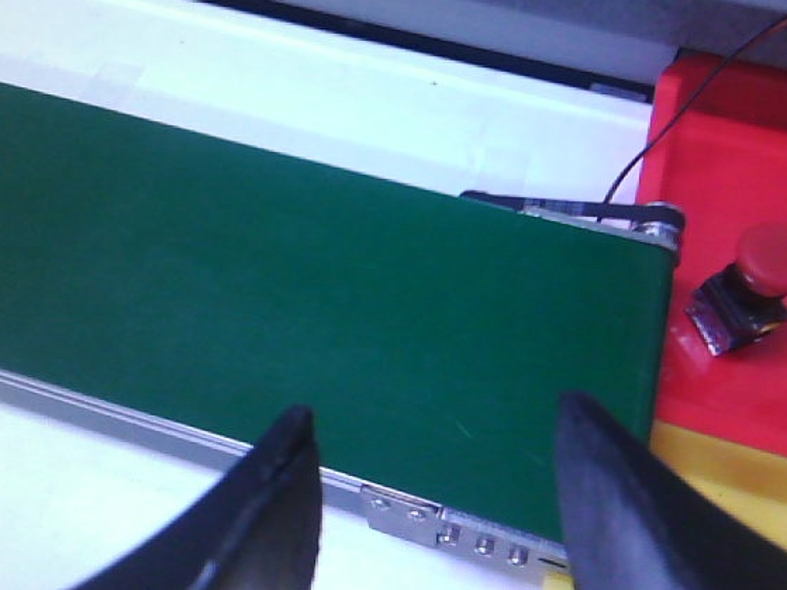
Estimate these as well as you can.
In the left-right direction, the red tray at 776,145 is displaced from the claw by 22.8 cm to the right.
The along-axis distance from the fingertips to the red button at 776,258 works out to 21.7 cm.
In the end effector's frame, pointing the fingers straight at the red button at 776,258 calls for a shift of 16.1 cm to the right and 4.4 cm down.
